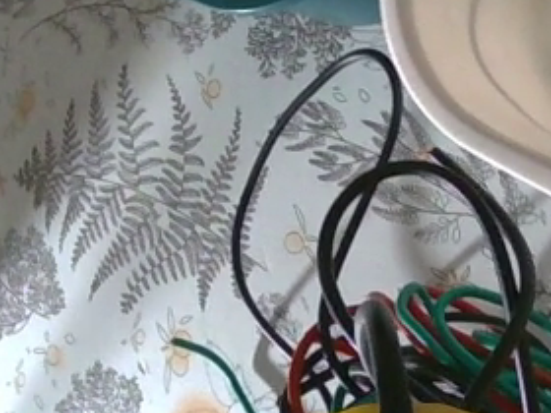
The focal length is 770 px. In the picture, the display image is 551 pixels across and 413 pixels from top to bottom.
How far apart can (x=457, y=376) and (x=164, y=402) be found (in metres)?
0.144

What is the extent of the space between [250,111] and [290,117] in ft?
0.066

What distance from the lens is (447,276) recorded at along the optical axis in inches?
9.31

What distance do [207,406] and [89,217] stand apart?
10.3 cm

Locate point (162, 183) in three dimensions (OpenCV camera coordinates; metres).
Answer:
(-0.045, -0.010, 0.322)

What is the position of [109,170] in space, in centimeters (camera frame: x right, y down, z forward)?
(-7.0, -1.6, 34.5)

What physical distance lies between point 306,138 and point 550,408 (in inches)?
4.95

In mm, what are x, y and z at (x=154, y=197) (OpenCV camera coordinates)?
(-48, -4, 325)

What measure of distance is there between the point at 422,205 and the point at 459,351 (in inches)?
2.07

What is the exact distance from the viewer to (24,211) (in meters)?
0.382

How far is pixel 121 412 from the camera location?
0.330m

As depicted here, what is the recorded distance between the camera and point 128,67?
13.42 inches

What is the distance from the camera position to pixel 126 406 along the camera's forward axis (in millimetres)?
328

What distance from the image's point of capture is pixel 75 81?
365 mm

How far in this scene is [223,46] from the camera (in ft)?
1.002

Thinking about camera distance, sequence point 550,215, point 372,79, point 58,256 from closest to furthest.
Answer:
point 550,215 → point 372,79 → point 58,256

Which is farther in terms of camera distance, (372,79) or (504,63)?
(372,79)

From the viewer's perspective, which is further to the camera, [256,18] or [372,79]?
[256,18]

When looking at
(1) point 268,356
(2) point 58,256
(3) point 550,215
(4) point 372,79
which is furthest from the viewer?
(2) point 58,256

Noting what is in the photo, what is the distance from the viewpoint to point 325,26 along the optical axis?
27.3cm

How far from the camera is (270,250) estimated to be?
11.16 inches

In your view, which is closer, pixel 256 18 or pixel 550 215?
pixel 550 215

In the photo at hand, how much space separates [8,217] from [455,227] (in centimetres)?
23.9
